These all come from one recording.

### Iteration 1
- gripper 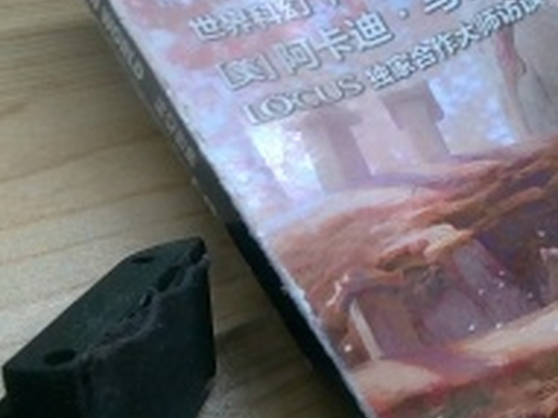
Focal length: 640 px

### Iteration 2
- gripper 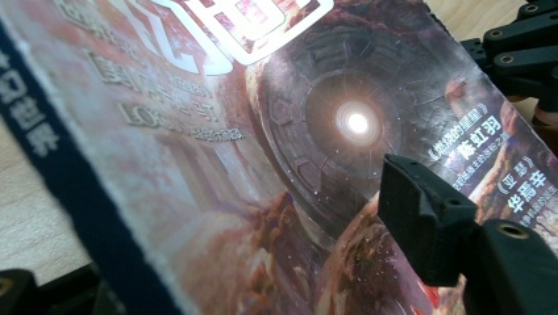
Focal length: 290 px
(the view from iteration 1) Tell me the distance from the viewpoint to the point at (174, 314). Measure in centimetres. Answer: 8.0 cm from the camera.
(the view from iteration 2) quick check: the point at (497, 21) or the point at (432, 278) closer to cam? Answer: The point at (432, 278) is closer.
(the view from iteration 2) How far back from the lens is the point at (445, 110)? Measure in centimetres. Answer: It's roughly 13.5 cm from the lens.
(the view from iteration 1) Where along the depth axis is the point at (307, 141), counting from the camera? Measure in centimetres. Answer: 8.9 cm, roughly.
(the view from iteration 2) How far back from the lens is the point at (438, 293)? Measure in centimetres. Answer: 9.9 cm.
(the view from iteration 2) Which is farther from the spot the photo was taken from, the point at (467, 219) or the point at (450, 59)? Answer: The point at (450, 59) is further away.
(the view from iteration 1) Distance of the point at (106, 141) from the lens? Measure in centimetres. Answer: Maybe 13.1 cm.
